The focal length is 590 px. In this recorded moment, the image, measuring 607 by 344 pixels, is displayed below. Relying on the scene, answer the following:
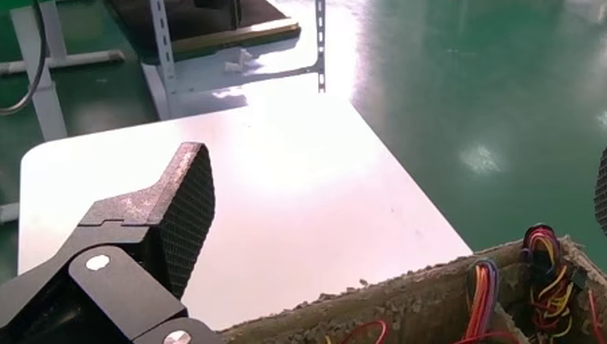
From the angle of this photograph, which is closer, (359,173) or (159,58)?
(359,173)

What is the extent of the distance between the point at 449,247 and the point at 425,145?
1348 millimetres

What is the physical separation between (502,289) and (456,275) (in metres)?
0.05

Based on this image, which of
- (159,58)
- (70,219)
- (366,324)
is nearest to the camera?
(366,324)

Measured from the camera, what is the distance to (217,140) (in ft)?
3.43

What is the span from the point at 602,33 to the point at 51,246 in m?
2.85

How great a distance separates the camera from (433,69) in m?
2.59

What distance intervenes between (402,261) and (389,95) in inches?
66.43

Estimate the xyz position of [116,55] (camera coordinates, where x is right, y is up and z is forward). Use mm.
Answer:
(-814, 515, 2650)

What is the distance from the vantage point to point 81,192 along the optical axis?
0.94 m

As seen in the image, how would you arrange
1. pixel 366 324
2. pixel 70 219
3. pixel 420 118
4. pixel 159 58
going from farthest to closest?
pixel 420 118
pixel 159 58
pixel 70 219
pixel 366 324

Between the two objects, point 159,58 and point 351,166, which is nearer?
point 351,166

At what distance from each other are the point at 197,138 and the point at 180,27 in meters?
0.85

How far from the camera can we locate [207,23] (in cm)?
181.3

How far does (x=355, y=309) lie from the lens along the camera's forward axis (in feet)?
1.39

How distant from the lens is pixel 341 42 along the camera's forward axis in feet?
9.27

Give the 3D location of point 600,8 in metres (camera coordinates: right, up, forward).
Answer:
(1.655, 0.905, 3.057)

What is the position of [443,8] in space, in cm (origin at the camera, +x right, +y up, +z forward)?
(76.7, 89.5, 311.1)

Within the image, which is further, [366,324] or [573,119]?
[573,119]

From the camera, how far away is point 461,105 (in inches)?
91.86

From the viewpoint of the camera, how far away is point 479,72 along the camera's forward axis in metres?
2.56

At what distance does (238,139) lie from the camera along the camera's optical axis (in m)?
1.05

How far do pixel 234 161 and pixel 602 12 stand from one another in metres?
2.80
